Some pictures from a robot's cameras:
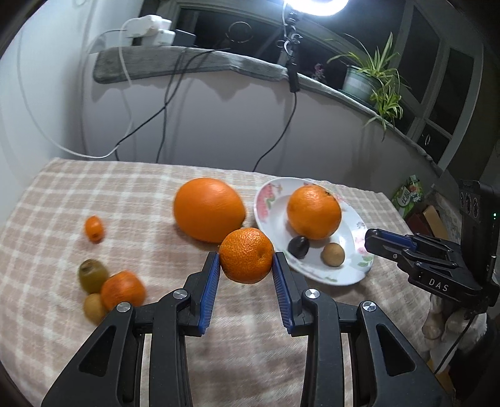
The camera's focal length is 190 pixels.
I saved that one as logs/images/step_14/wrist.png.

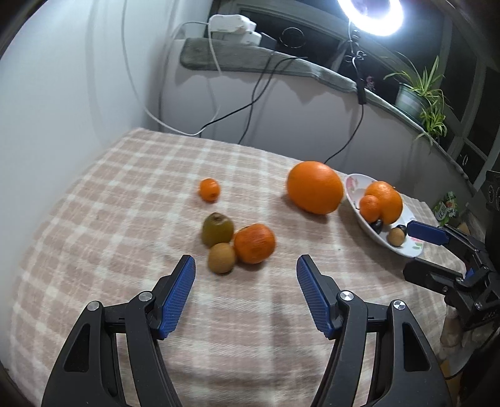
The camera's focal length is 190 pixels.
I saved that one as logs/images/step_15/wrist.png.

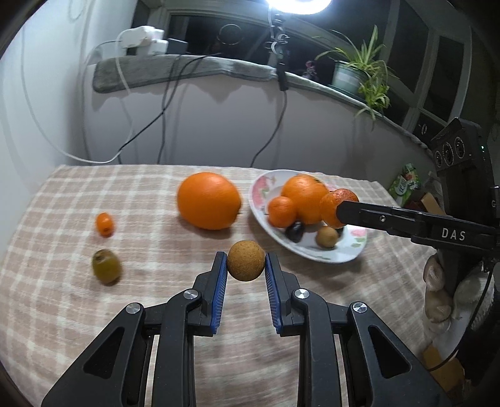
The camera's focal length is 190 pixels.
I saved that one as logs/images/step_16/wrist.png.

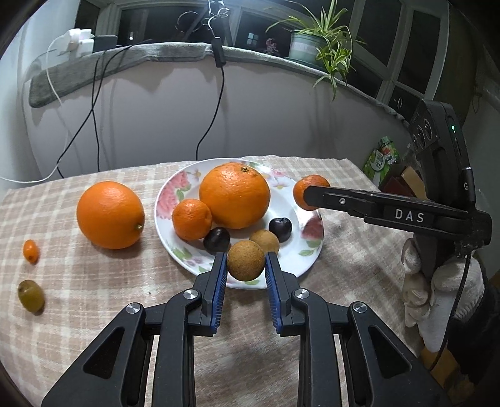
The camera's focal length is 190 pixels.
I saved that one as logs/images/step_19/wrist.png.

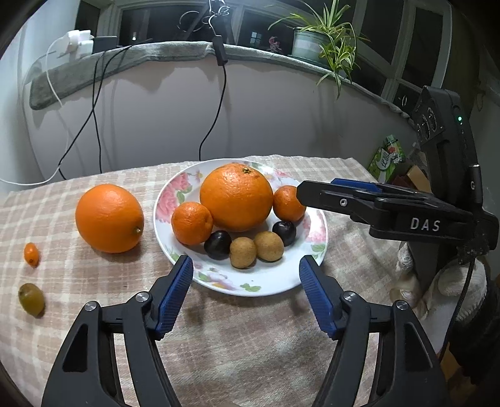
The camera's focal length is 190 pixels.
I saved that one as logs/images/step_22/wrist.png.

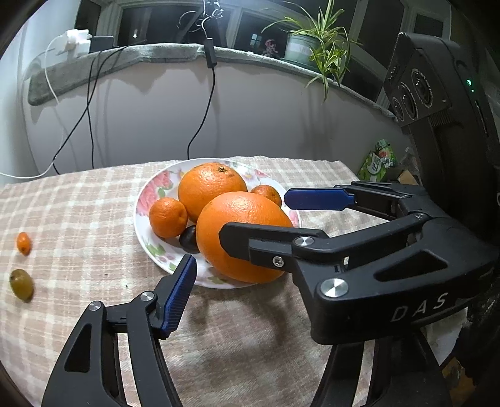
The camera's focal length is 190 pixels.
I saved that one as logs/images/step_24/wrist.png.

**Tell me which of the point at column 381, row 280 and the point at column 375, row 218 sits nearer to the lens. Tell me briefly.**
the point at column 381, row 280

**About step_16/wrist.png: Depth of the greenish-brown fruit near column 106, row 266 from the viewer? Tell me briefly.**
Its depth is about 5 inches.

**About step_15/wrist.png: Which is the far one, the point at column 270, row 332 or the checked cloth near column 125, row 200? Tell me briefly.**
The checked cloth near column 125, row 200 is further away.

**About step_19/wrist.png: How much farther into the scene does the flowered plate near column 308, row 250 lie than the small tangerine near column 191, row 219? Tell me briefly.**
The flowered plate near column 308, row 250 is farther by 1 inch.

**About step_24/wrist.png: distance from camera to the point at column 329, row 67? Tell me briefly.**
Close to 12 inches.

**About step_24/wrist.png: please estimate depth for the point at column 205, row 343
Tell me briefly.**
The camera is 5 inches from the point at column 205, row 343.

